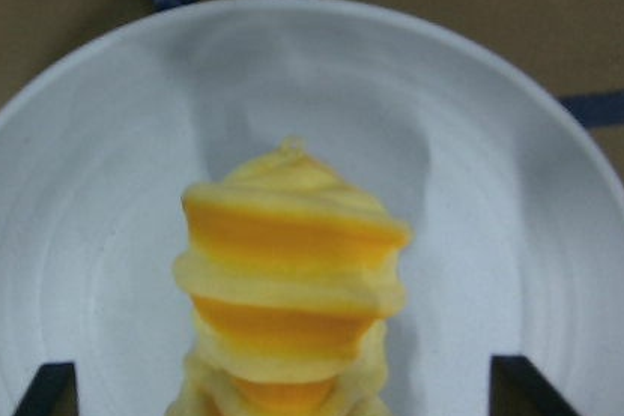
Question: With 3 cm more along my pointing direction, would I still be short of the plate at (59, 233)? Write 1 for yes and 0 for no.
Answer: 1

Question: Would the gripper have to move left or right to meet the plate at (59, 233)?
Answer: It's left for the plate at (59, 233).

